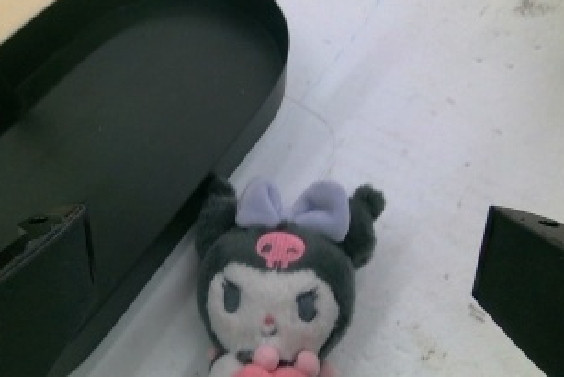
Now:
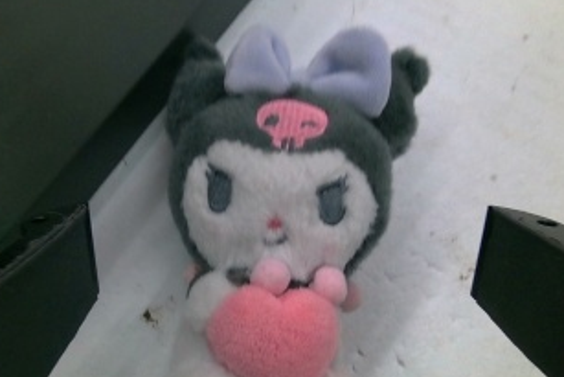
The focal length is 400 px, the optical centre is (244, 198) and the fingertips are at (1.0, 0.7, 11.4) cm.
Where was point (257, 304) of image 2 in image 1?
out of view
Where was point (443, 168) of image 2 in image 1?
[406, 269]
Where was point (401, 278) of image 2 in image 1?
[375, 359]
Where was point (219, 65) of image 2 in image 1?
[232, 200]
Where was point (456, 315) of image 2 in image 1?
out of view
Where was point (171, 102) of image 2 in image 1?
[199, 226]
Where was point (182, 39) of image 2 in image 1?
[207, 180]
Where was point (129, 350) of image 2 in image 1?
out of view
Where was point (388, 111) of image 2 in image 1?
[352, 234]
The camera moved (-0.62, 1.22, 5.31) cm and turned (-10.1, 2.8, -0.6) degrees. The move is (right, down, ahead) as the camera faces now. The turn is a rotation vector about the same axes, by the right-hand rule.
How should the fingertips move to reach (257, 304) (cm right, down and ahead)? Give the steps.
Match in image 1: out of view, so can't triangulate
Depth: about 9.0 cm
Right of the camera = (x - centre x) * depth / focal length = (257 - 244) * 9.0 / 400 = 0.3 cm
Down from the camera = (y - centre y) * depth / focal length = (304 - 198) * 9.0 / 400 = 2.4 cm
Offset = (right, down, depth) - fingertips = (0.3, 2.4, 9.0) - (1.0, 0.7, 11.4) = (-0.7, 1.7, -2.4) cm
Between the fingers? maybe
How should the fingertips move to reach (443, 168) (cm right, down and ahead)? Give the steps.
Match in image 1: (406, 269)
Lens distortion: small
Corrected for the turn = (406, 269) rotated by (10.1, -2.8, 0.6) degrees = (381, 199)
Shift in x = 381 - 443 = -62 px
Pixels from centre = 381 - 244 = 137 px
Depth = (focal length * move right - pixels from centre * move ahead) / shift = (400 * (-0.62) - 137 * 5.31) / (-62) = (-248 - 727.47) / (-62) = -975.47 / (-62) = 15.7 cm
Right of the camera = (x - centre x) * depth / focal length = (443 - 244) * 15.7 / 400 = 7.8 cm
Down from the camera = (y - centre y) * depth / focal length = (168 - 198) * 15.7 / 400 = -1.2 cm
Offset = (right, down, depth) - fingertips = (7.8, -1.2, 15.7) - (1.0, 0.7, 11.4) = (6.8, -1.9, 4.3) cm
Between the fingers? no
